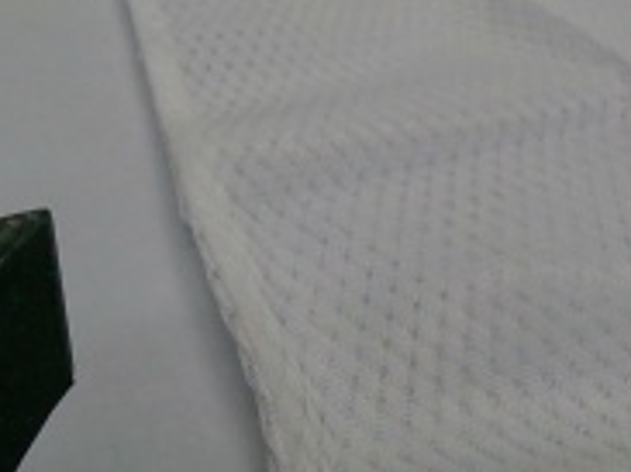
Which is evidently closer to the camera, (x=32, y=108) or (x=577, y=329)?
(x=577, y=329)

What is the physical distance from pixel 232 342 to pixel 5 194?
0.086 meters

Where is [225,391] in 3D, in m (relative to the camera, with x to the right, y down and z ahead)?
(-0.020, 0.036, 0.175)

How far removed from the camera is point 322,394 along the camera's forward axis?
174 millimetres

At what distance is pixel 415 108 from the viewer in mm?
251

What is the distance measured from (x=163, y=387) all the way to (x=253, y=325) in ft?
0.086

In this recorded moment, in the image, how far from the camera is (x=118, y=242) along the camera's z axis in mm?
208

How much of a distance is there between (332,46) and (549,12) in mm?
94

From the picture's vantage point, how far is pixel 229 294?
0.195 meters

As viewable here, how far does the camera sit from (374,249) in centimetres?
20.6

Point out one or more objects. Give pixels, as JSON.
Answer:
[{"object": "mesh laundry bag", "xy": [525, 239]}]

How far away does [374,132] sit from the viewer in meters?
0.242

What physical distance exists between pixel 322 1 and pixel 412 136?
0.091 m

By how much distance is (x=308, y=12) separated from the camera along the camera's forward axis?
295mm

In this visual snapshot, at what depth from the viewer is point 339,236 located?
209mm

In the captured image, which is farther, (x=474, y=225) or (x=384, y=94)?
(x=384, y=94)

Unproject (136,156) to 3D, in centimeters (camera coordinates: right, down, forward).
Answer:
(-5.4, -2.4, 23.3)

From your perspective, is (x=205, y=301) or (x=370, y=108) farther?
(x=370, y=108)
